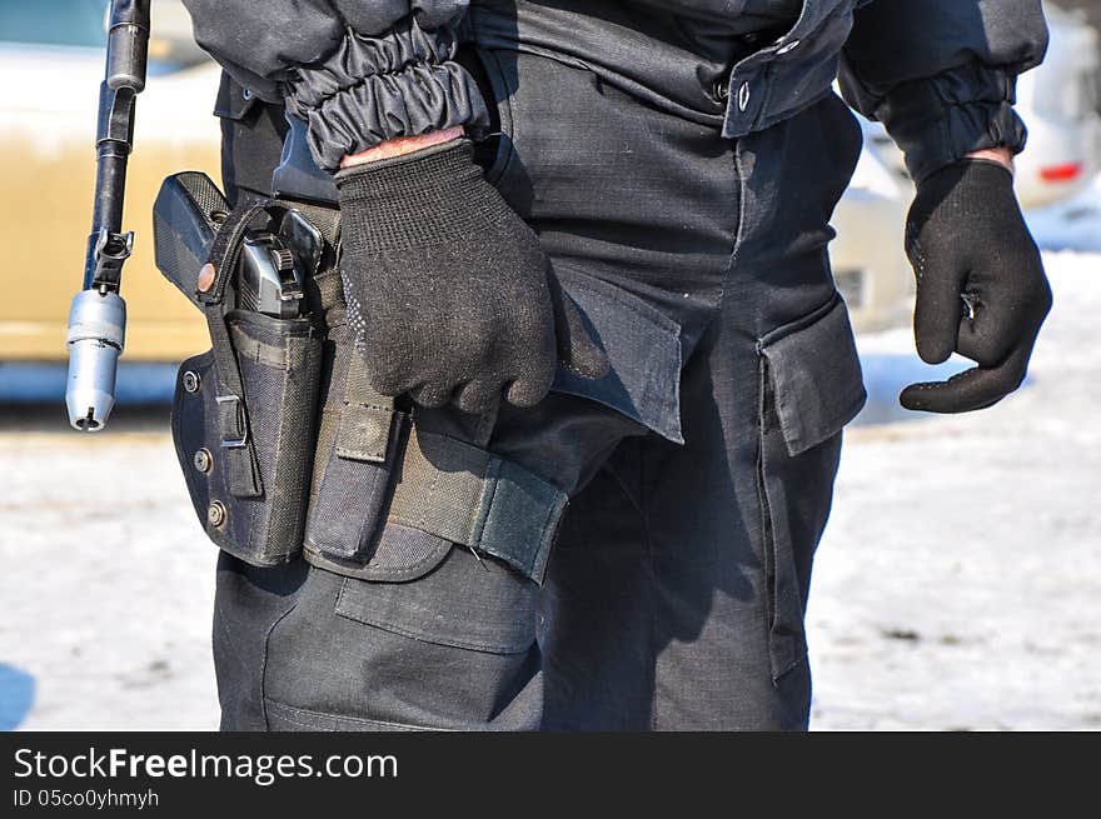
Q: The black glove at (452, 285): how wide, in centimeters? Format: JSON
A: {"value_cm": 10.2}
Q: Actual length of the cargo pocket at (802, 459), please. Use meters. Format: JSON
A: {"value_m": 0.219}
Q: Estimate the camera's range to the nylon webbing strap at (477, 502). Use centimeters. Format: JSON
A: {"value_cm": 123.9}
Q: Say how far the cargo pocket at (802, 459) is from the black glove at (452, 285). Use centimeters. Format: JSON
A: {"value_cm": 33.8}
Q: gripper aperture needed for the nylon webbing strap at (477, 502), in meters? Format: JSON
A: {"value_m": 0.048}
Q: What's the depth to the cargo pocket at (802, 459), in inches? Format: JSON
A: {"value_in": 56.1}
